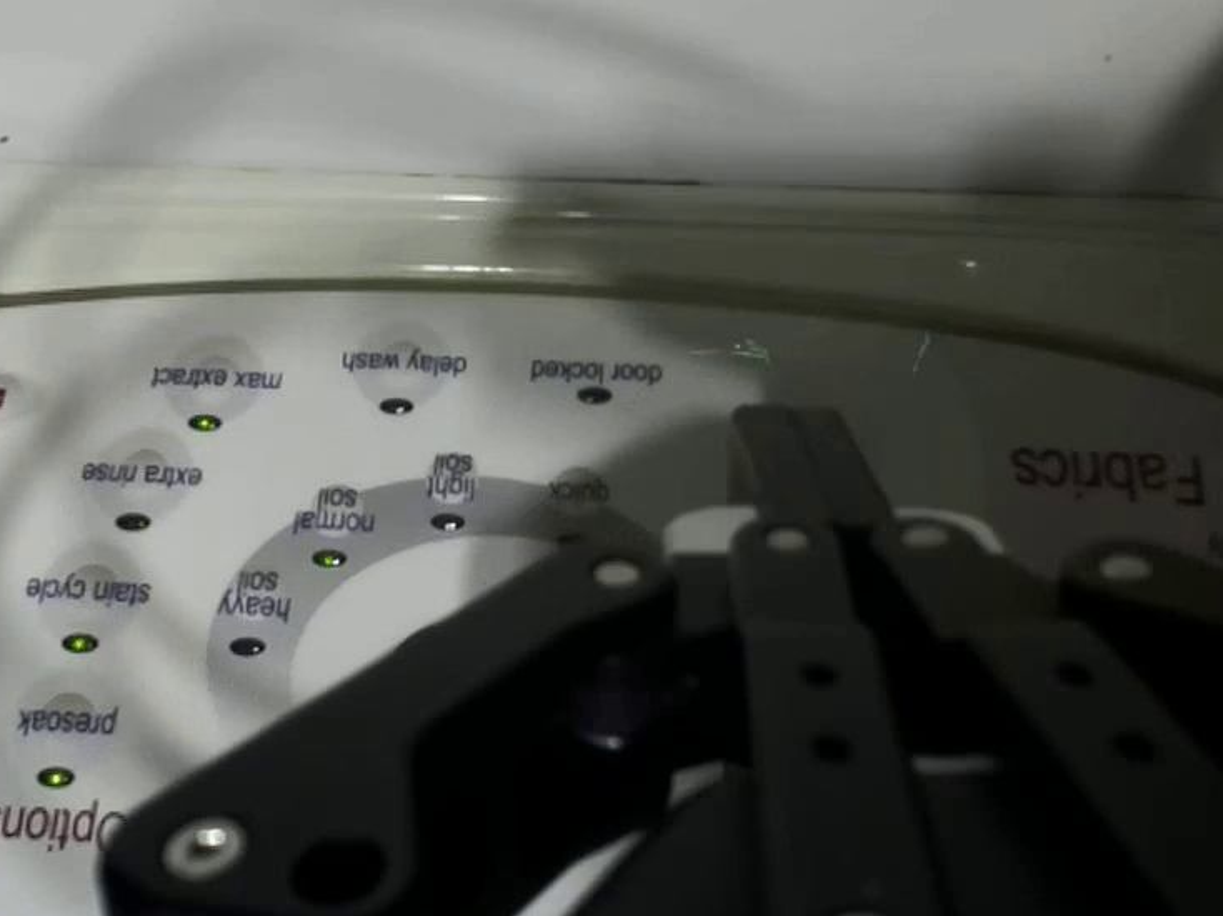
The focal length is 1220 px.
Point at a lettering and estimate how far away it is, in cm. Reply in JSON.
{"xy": [1088, 470], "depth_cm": 22.1}
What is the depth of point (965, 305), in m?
0.23
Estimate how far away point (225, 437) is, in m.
0.23
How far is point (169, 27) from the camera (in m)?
0.24
